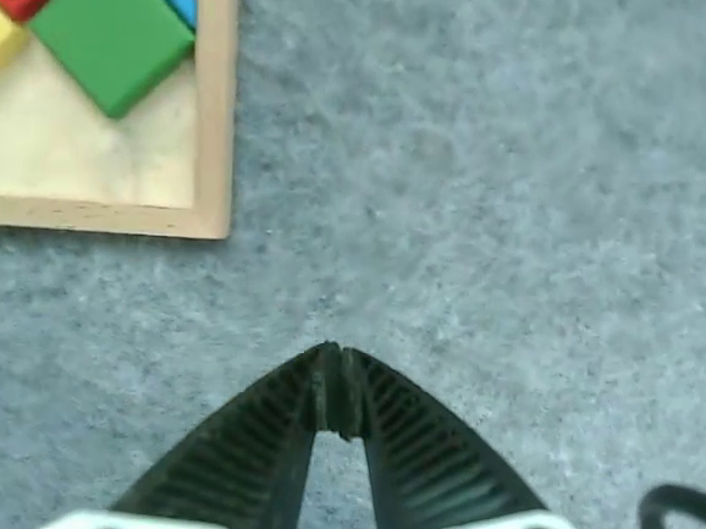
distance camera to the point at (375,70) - 167 mm
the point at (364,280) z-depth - 179 mm
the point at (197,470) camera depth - 87 mm
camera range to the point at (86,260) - 184 mm
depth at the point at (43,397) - 192 mm
